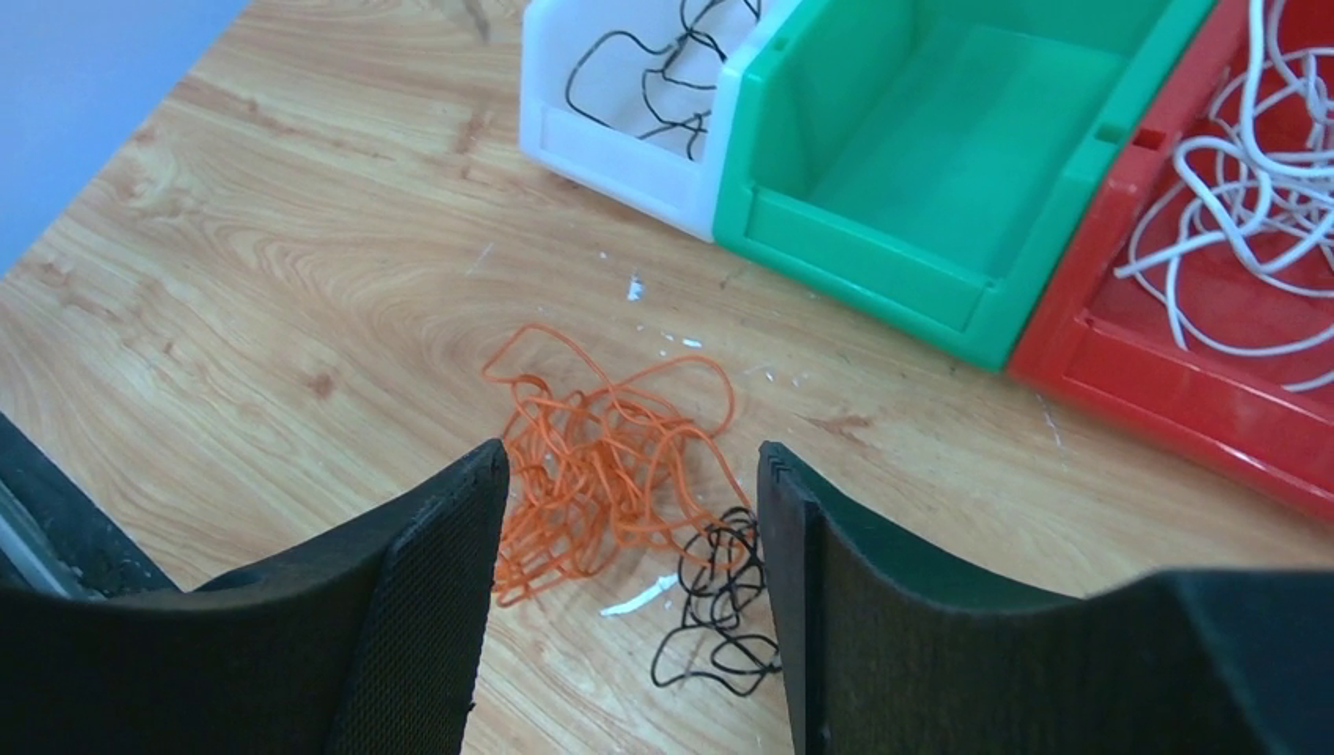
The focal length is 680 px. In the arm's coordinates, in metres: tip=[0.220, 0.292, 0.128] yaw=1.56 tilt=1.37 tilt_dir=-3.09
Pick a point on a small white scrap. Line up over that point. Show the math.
Small white scrap: at (664, 582)
Going straight down, the gripper lands at: (739, 570)
Gap right in the image: about -0.029 m
Gap up in the image: about -0.002 m
Image right, in the arm's axes = (cos(yaw), sin(yaw)) = (cos(1.56), sin(1.56)) = (0.011, 1.000)
Image up, in the arm's axes = (-sin(yaw), cos(yaw)) = (-1.000, 0.011)
Move = gap right * image right + gap up * image up = -0.029 * (0.011, 1.000) + (-0.002) * (-1.000, 0.011) = (0.002, -0.029) m
New position = tip + move = (0.220, 0.292) + (0.002, -0.029) = (0.222, 0.263) m
Distance to move = sqrt(0.002^2 + (-0.029)^2) = 0.029 m
Lined up already (within 0.02 m)? 0.029 >= 0.02, so no
